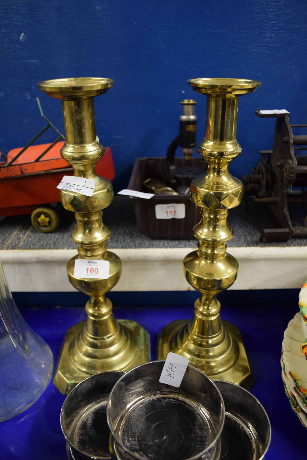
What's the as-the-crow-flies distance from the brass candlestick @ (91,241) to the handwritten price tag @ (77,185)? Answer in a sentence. They're about 2.3 inches apart.
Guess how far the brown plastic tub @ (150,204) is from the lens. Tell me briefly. Maybe 20.2 inches.
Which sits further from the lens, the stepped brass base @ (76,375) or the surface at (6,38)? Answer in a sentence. The surface at (6,38) is farther.
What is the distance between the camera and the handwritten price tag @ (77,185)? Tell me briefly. About 15.1 inches.
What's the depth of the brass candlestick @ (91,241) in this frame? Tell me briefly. About 16.3 inches.
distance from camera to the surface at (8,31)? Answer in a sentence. It's about 21.7 inches away.
